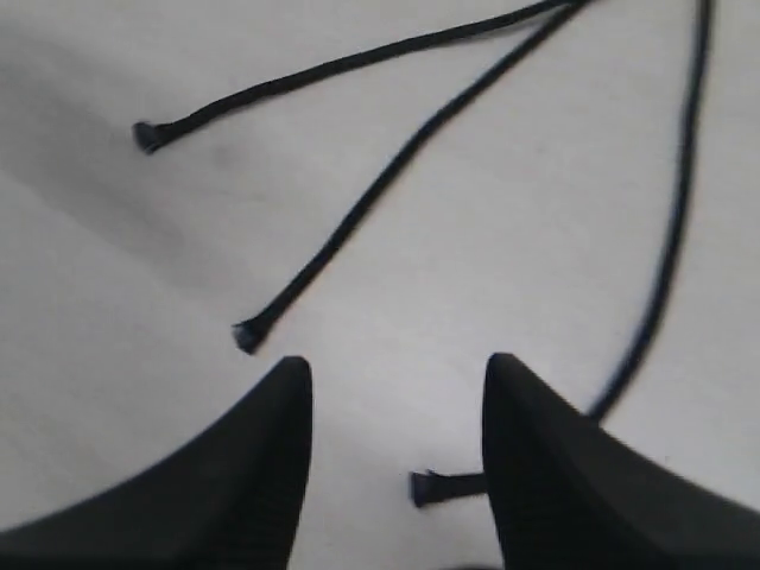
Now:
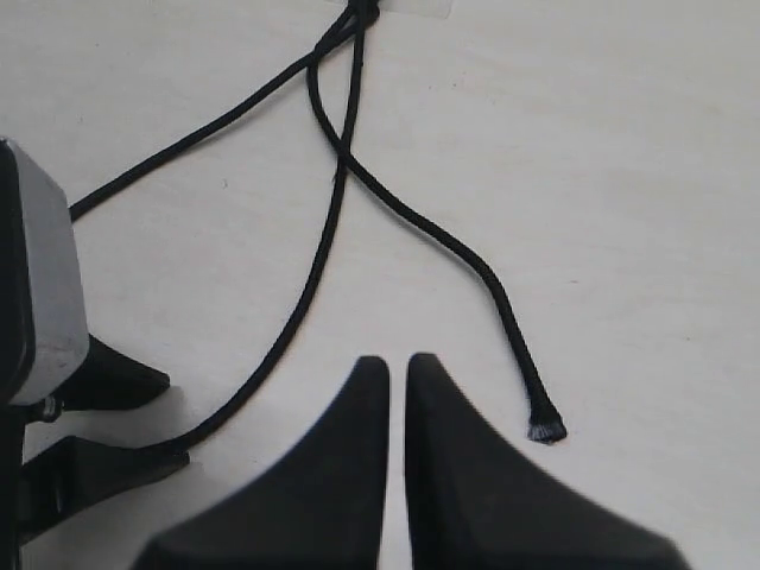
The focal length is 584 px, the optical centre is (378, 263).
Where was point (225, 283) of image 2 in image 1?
[558, 253]
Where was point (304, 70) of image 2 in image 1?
out of view
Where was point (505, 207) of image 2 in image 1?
out of view
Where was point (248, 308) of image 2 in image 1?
[588, 290]
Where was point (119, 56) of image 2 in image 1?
out of view
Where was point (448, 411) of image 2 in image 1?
on the gripper
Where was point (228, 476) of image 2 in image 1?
hidden
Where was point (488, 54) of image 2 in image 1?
out of view
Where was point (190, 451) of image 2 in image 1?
hidden
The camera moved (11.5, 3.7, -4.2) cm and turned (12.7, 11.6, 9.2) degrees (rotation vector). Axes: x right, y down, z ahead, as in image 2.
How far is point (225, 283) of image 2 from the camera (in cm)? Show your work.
In image 1: (558, 253)
Lens distortion: small
With the camera's turn undone = (558, 253) rotated by (-12.7, -11.6, -9.2) degrees = (443, 363)
Parallax in x = 443 - 225 = 218 px
Pixels from centre = 443 - 378 = 65 px
Depth = (focal length * move right - pixels from centre * move ahead) / parallax = (584 * 11.5 - 65 * (-4.2)) / 218 = (6716 - (-273)) / 218 = 6989 / 218 = 32.1 cm
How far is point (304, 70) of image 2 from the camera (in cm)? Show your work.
In image 1: out of view, so can't triangulate
Depth by eye ~ 41.3 cm
